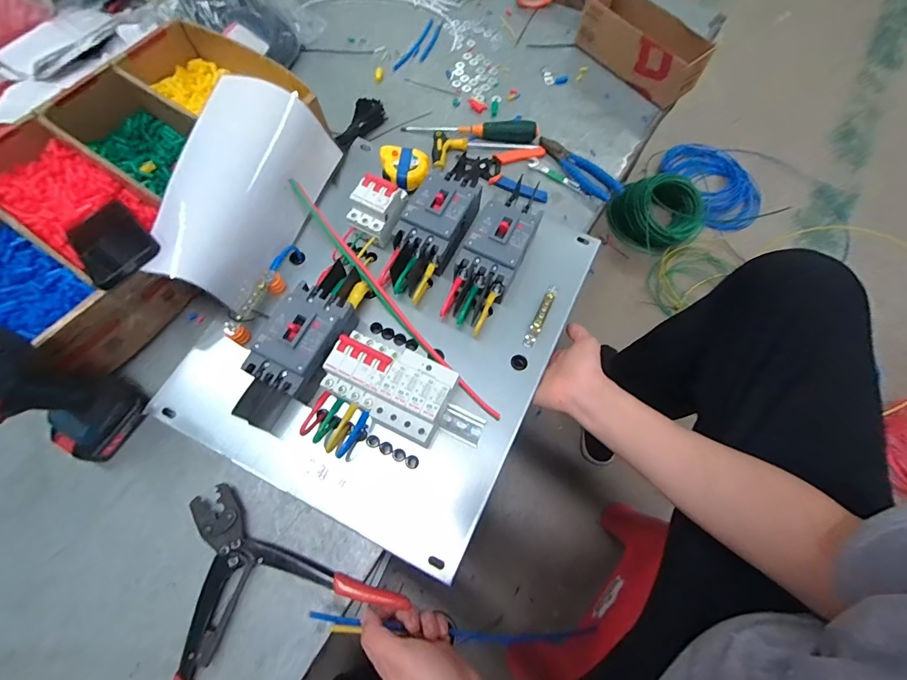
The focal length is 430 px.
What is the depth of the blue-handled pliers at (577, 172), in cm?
69.8
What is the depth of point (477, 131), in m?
0.708
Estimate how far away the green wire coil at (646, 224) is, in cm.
113.2
